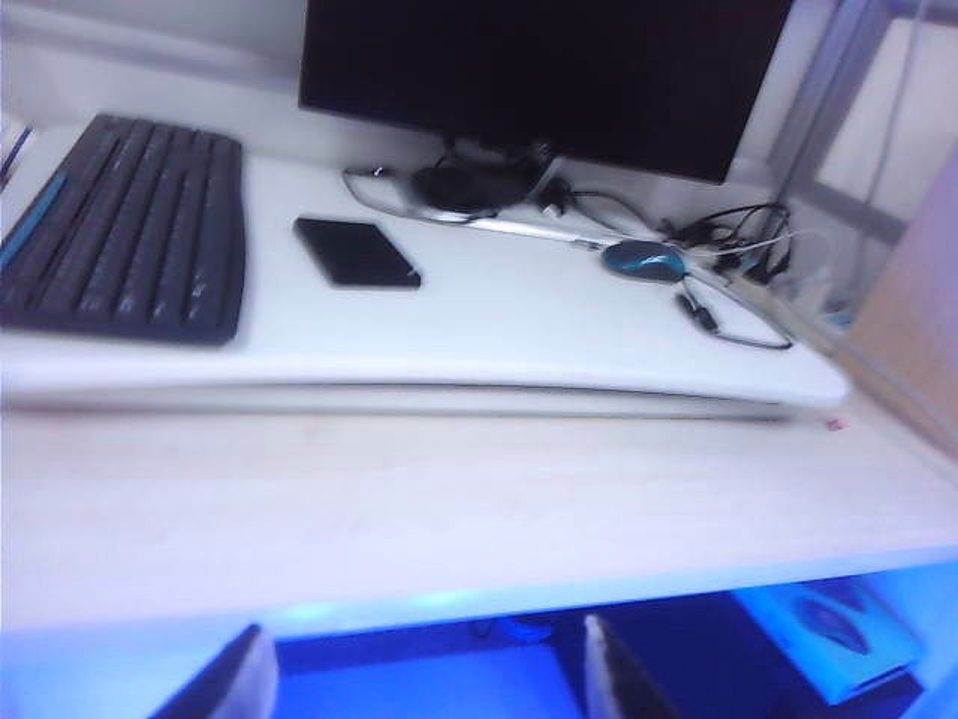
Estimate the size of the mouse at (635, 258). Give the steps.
Physical size ≈ 9.2 cm
Opposite edges: (602, 255), (685, 264)
Size in the image = √((685 - 602)² + (264 - 255)²) = 83 px
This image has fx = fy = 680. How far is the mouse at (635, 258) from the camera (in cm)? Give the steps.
Distance from the camera = focal length · physical size / size in the image = 680 · 9.2 / 83 = 75.4 cm
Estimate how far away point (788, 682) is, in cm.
80.3
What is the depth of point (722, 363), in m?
0.615
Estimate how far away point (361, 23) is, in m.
0.675
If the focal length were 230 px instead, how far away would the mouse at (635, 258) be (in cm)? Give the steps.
Distance from the camera = focal length · physical size / size in the image = 230 · 9.2 / 83 = 25.5 cm
